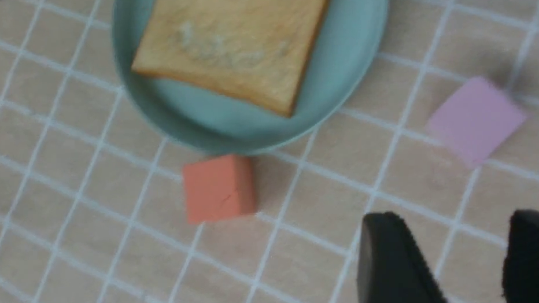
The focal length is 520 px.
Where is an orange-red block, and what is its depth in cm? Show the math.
Position in the image: (217, 178)
Opposite edges: (185, 194), (253, 182)
Apparent span = sqrt((253 - 185)^2 + (194 - 182)^2) = 69 px
True span: about 4.3 cm
Depth = focal length * true span / apparent span = 520 * 4.3 / 69 = 32.4 cm
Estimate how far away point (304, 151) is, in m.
0.33
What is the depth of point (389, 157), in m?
0.32
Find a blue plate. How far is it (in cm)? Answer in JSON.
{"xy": [215, 123], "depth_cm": 35.4}
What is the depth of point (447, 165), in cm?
30.8
